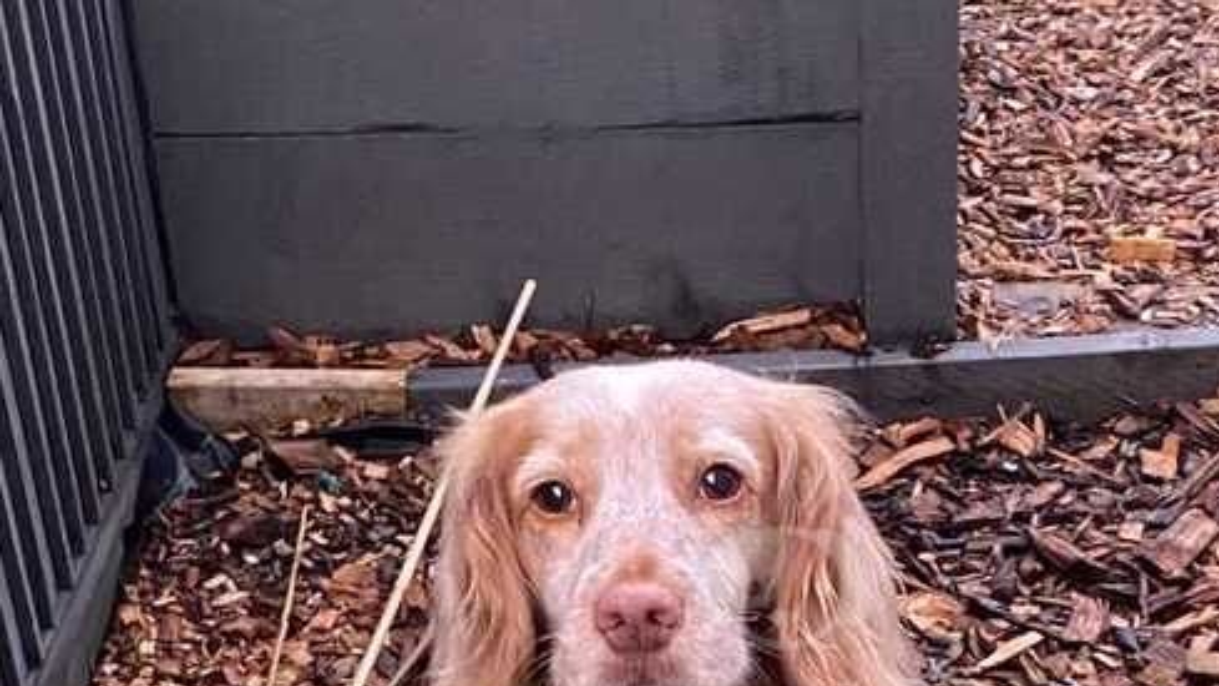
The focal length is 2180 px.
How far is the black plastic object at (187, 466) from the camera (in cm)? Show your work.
Endpoints: (167, 401), (167, 506)
Physical size ~ 21.0 cm
Size in the image = 506 - 401 = 105 px
Depth = focal length * physical size / size in the image = 2180 * 21.0 / 105 = 436.0 cm
